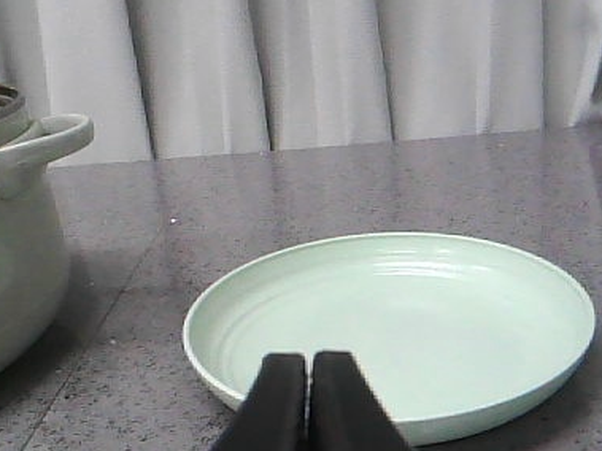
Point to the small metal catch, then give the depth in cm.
I don't see any small metal catch in this image.
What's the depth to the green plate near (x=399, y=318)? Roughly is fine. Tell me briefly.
42 cm or so.
